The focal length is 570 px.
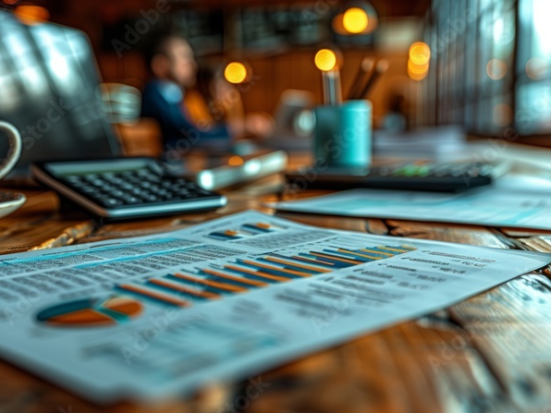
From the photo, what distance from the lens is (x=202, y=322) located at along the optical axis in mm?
251

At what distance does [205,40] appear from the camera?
7.88 metres

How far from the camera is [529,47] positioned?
3.15 meters

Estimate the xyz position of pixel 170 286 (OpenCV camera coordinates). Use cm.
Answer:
(-6, 4, 31)

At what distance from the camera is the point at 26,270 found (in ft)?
1.17

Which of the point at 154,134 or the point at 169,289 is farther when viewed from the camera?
the point at 154,134

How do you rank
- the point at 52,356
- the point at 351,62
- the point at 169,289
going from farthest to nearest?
1. the point at 351,62
2. the point at 169,289
3. the point at 52,356

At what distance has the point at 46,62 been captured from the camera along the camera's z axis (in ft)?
3.27

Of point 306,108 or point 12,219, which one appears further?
point 306,108

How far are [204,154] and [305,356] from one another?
126cm

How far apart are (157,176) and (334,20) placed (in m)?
3.18

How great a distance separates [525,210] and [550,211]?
26 mm

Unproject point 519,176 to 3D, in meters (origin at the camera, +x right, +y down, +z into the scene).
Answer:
(0.45, -0.05, 1.07)

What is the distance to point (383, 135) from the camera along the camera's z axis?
232 centimetres

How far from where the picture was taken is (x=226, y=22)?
790 cm

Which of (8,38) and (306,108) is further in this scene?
(306,108)

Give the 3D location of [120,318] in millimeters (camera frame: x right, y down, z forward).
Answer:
(-71, 51, 258)

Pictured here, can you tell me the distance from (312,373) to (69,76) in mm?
985

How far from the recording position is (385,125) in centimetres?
474

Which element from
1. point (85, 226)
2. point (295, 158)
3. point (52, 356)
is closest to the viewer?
point (52, 356)

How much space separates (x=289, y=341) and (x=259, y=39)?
26.3ft

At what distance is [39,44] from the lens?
100cm

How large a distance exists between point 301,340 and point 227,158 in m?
0.89
